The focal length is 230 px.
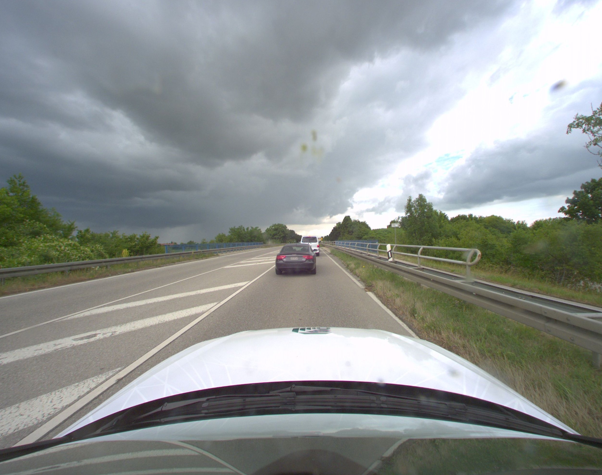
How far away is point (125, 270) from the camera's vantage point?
12.1 m

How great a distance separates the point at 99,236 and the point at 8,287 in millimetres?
9429

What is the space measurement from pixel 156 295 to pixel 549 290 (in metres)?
10.5

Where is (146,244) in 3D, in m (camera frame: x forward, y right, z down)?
(19.13, -12.35, 0.56)

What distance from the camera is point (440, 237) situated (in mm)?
16222

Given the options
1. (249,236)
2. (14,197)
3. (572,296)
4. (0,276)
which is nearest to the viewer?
(572,296)

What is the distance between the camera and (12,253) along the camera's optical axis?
1101 cm

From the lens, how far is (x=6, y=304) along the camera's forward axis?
620 cm

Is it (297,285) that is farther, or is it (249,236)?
(249,236)

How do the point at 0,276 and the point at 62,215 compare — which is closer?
the point at 0,276

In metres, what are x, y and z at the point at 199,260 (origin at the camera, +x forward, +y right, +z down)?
(19.72, -8.41, 1.87)

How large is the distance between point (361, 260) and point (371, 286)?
5638 mm

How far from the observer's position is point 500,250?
11.0 metres

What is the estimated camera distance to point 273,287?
302 inches

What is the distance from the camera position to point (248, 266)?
13845 millimetres

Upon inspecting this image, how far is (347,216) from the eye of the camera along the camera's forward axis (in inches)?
2365

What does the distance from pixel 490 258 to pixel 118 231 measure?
22794mm

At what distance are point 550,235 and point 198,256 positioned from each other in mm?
21641

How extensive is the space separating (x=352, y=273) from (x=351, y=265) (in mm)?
1328

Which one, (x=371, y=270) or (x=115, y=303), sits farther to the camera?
(x=371, y=270)

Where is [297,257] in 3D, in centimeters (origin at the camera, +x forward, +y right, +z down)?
(980, -16, 84)

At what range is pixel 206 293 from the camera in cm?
700

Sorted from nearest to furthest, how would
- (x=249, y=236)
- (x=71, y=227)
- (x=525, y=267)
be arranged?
(x=525, y=267) < (x=71, y=227) < (x=249, y=236)
